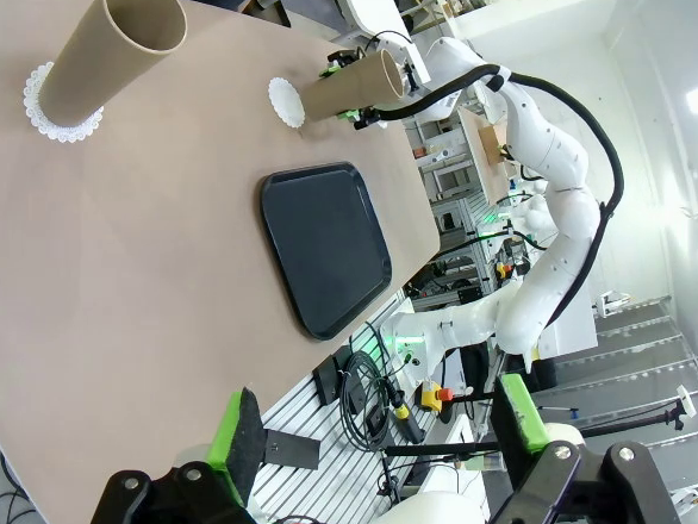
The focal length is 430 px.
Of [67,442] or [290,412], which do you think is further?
[290,412]

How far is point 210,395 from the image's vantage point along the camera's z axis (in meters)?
0.455

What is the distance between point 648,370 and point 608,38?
368.5 centimetres

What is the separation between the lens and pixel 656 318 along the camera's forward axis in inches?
167.86

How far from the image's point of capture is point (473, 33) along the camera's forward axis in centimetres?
360.2

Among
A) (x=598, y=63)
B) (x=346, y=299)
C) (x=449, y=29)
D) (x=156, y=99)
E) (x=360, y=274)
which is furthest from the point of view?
(x=598, y=63)

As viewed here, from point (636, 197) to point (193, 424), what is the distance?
5.092 metres

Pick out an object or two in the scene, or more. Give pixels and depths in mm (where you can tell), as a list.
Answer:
- white scalloped coaster (35, 99): 327 mm
- black rounded-square tray (326, 248): 722 mm
- tan cup (135, 39)

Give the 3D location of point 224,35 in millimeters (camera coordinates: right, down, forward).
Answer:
(-199, -364, 606)

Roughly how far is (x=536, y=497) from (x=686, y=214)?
15.698ft

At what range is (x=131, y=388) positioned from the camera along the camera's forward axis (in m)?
0.373

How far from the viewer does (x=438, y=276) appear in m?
2.906

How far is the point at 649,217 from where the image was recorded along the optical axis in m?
4.070

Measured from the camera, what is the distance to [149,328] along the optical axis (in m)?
0.409

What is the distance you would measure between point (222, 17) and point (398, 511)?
2.487 ft

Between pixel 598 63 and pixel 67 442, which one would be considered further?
pixel 598 63

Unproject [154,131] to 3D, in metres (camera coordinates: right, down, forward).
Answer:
(-0.231, -0.155, 0.461)

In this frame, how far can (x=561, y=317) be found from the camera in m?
2.278
